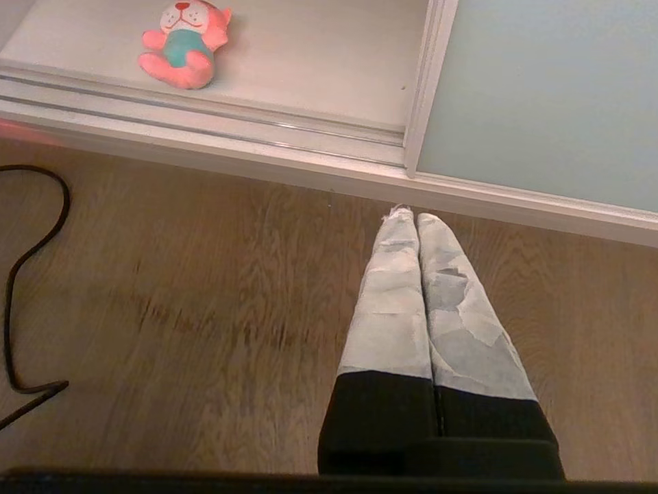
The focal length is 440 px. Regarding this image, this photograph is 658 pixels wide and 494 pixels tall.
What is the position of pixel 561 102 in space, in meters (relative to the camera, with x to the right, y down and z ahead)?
(0.292, -0.182, 0.526)

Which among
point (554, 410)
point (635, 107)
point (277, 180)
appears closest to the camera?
point (635, 107)

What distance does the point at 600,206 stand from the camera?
702mm

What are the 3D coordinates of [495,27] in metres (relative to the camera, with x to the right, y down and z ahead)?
(0.179, -0.235, 0.455)

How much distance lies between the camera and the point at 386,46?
85.1cm

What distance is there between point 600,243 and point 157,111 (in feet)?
2.76

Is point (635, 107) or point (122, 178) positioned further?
point (122, 178)

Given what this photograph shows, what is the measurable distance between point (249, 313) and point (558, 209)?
55.3 centimetres

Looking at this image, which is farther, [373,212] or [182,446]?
[373,212]

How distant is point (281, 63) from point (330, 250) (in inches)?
14.37

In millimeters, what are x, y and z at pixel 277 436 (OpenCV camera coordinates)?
(-76, 284, 670)

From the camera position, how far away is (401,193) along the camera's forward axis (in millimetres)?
787

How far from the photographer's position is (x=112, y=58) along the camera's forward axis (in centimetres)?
85.3

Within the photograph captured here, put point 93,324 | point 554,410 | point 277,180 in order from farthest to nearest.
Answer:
point 277,180, point 93,324, point 554,410

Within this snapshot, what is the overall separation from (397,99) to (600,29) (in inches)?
16.00

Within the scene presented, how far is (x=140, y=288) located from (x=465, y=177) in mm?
571

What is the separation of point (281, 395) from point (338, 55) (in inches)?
24.41

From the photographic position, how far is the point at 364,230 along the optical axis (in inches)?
31.38

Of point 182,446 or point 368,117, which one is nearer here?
point 182,446

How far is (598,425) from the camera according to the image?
0.66 meters

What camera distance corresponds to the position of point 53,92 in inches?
32.85

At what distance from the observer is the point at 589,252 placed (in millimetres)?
770

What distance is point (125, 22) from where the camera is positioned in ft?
2.91
